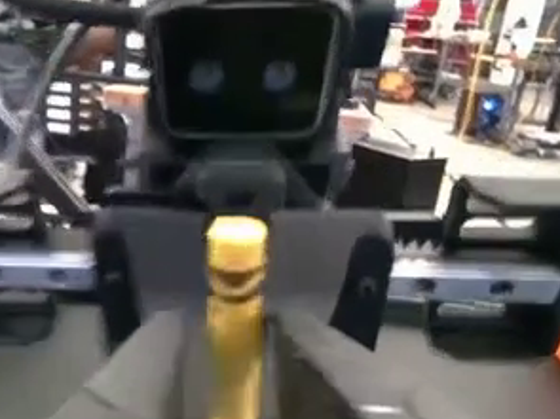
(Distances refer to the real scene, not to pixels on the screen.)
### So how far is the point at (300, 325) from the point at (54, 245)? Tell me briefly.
Looks like 102mm.

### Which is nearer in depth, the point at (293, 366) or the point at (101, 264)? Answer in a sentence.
The point at (293, 366) is the nearer one.

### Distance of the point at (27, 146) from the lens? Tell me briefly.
494mm, roughly.

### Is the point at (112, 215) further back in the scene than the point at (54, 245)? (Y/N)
N

